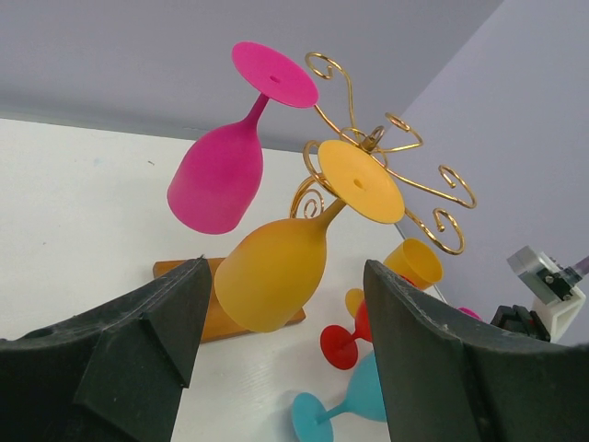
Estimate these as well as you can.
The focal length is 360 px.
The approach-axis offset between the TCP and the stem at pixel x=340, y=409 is 25 mm.
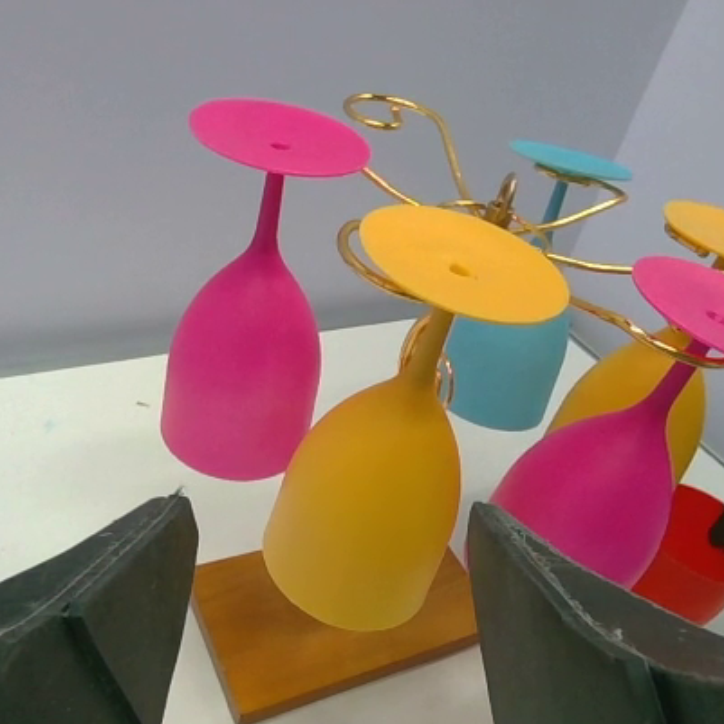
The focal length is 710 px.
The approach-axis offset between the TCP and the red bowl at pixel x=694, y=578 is 119 mm.
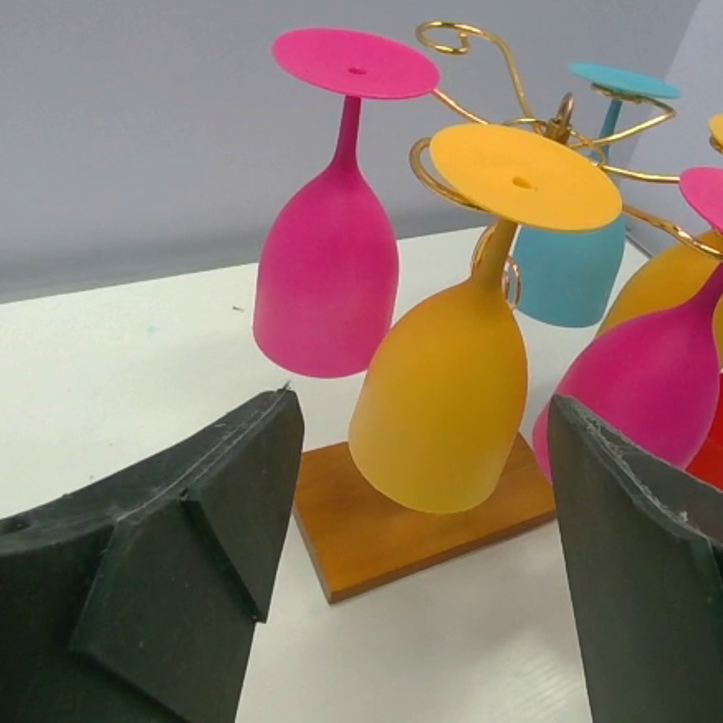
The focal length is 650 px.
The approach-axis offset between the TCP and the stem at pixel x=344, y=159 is 184 mm.
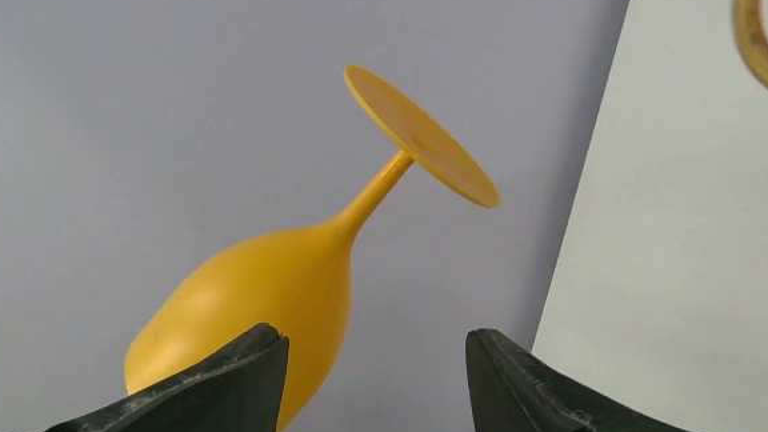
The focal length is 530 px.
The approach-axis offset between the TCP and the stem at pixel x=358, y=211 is 76 mm.
